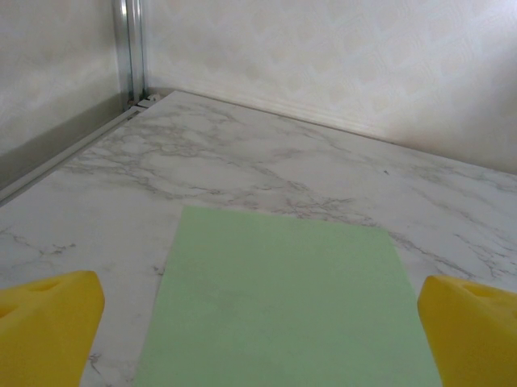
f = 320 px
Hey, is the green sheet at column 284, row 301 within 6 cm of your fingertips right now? no
